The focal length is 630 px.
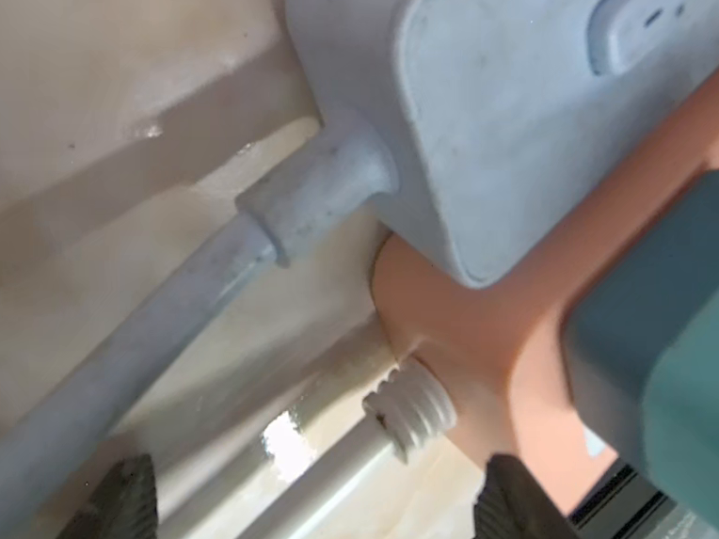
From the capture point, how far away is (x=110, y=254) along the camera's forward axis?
0.080m

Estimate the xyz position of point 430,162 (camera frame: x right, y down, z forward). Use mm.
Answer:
(8, -12, 72)

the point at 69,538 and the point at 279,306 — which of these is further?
the point at 279,306

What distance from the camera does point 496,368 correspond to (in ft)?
0.309

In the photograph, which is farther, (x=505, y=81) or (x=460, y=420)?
(x=460, y=420)

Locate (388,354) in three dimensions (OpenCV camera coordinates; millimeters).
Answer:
(5, 14, 122)

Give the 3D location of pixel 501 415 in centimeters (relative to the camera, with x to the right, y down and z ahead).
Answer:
(2.0, 1.9, 10.1)

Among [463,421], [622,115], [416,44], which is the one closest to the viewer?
[416,44]

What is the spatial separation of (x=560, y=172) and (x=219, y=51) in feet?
0.159

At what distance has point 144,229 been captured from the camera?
81 mm

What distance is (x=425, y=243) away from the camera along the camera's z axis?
87 mm

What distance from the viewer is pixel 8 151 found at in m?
0.066

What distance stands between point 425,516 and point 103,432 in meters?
0.097

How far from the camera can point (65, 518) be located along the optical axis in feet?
0.305

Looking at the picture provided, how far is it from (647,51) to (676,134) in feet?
0.061

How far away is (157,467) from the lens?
0.099 metres

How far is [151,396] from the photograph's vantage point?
93 millimetres

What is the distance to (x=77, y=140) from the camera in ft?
0.232

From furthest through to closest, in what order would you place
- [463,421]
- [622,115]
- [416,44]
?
[463,421]
[622,115]
[416,44]

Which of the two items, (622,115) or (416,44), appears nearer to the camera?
(416,44)

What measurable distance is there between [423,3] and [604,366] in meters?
0.054

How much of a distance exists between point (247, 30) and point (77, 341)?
0.144 feet
